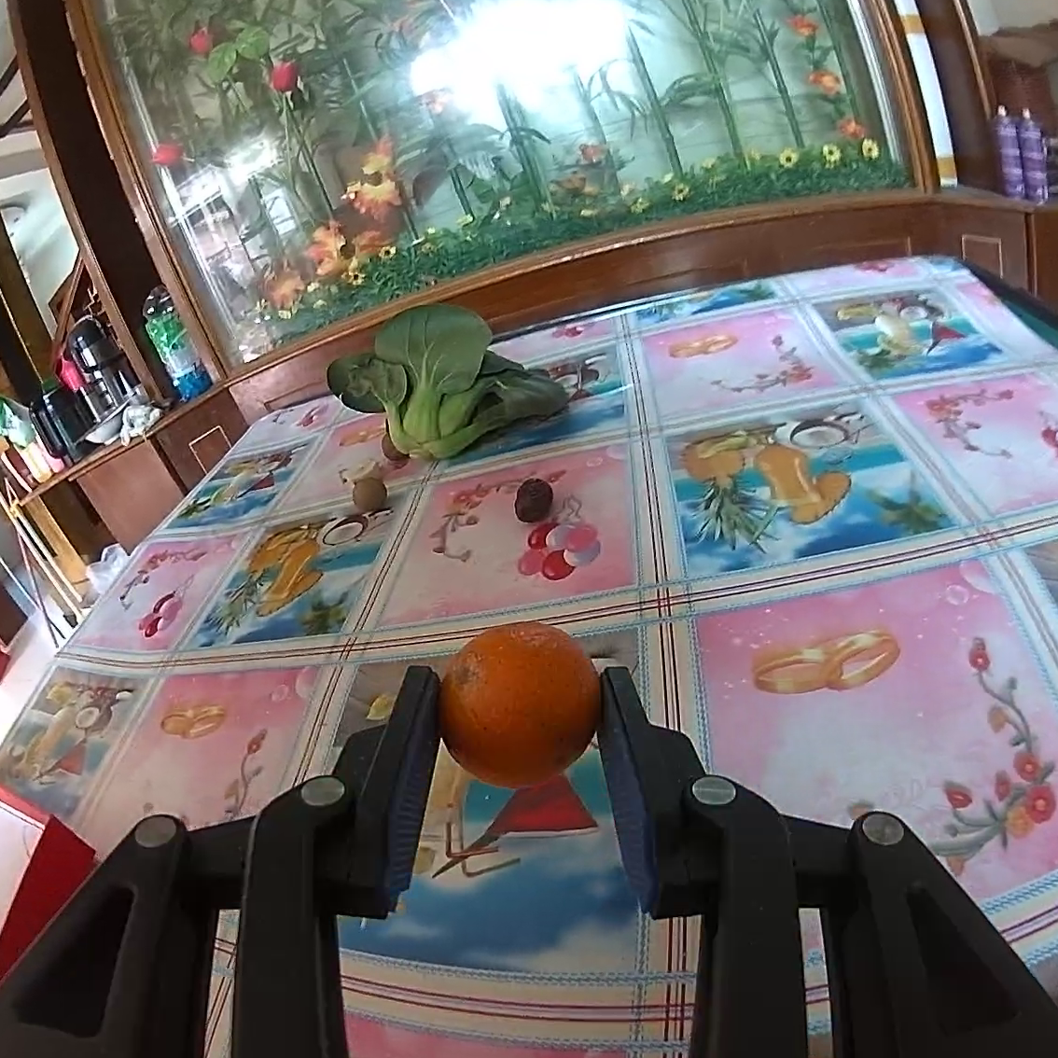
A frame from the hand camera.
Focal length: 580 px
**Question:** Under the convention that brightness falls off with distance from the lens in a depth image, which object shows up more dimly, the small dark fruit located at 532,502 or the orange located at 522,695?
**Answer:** the small dark fruit

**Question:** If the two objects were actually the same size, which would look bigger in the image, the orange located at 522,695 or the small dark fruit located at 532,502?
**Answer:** the orange

